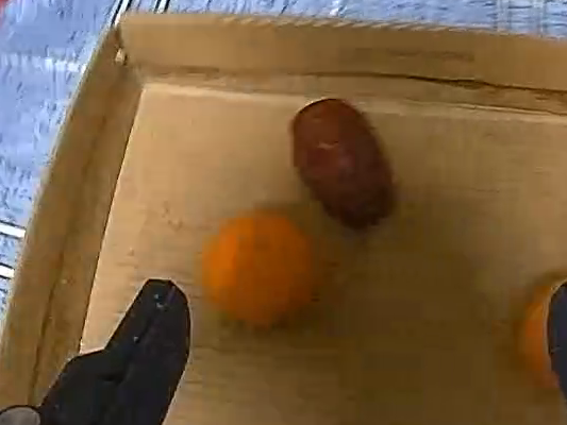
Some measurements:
If the image were rotated by four quarter turns, would the cardboard tray located at (149, 147) sit on the left or right?
a: right b: left
b
Would a person facing the camera need to reach to their right to get the cardboard tray located at (149, 147)?
a: no b: yes
b
